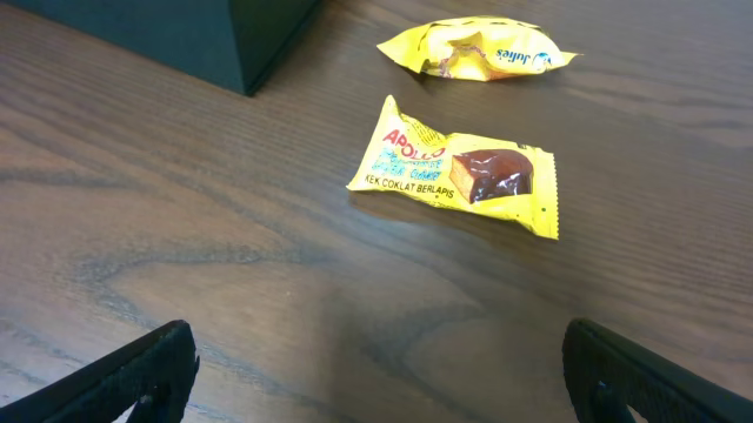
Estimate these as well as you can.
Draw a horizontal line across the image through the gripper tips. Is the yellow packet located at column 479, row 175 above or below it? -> above
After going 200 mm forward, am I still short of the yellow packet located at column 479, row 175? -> no
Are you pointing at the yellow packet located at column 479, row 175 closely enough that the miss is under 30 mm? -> no
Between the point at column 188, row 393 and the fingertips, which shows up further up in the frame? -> the fingertips
